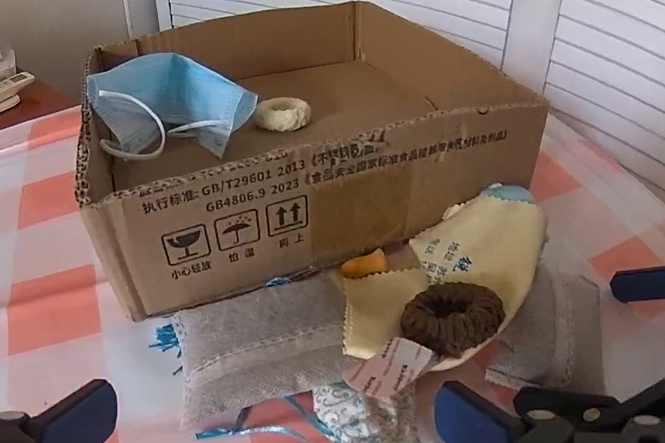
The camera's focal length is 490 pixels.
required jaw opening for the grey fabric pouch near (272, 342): 74 millimeters
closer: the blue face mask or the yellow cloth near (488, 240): the yellow cloth
